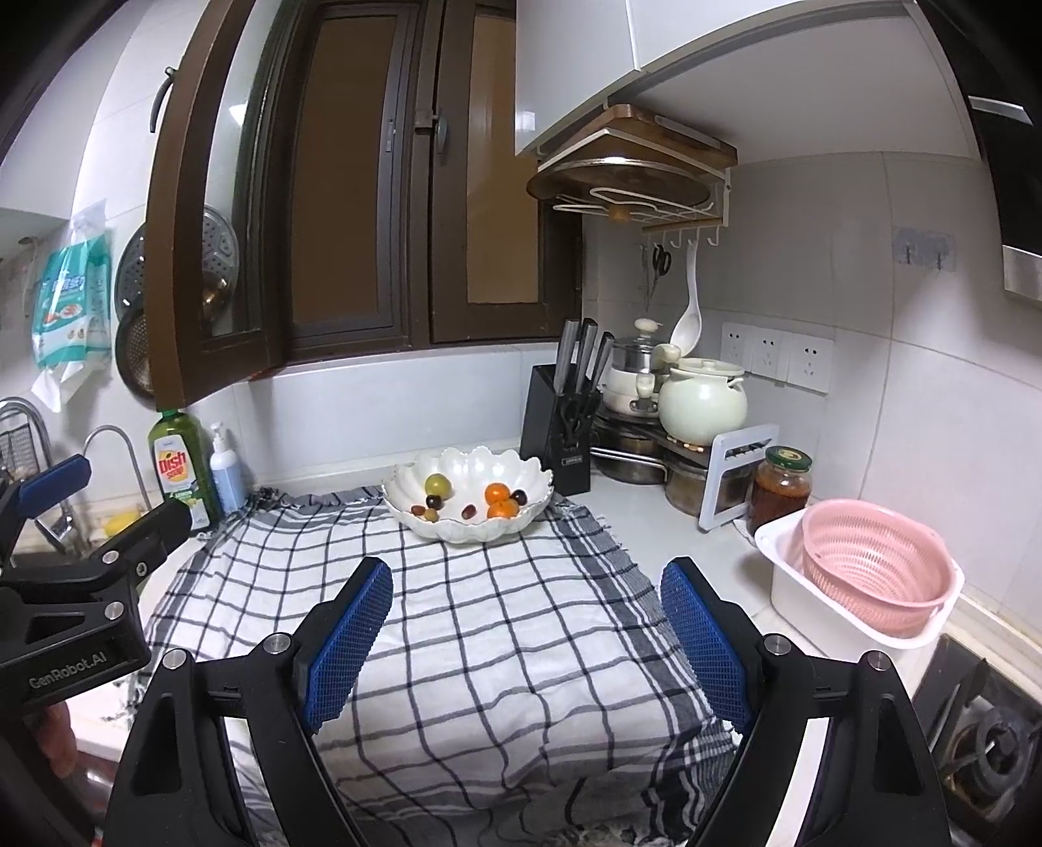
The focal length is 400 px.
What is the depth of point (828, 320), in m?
0.500
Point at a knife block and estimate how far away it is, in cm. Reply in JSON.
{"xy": [562, 451], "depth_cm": 71.8}
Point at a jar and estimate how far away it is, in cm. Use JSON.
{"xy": [783, 474], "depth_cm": 52.9}
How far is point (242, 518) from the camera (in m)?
0.601
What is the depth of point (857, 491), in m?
0.493
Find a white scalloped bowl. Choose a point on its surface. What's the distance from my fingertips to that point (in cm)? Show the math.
Where the fingertips would meet: pixel (530, 559), depth ≈ 12.9 cm
White scalloped bowl: pixel (475, 468), depth ≈ 76.9 cm
Forward = object depth − fingertip depth = 76.9 − 12.9 = 64.0 cm
Right of the fingertips ≈ -10.0 cm
Down from the fingertips ≈ 0.2 cm
Total distance = √(forward² + right² + down²) = √(64.0² + (-10.0)² + 0.2²) = 64.8 cm
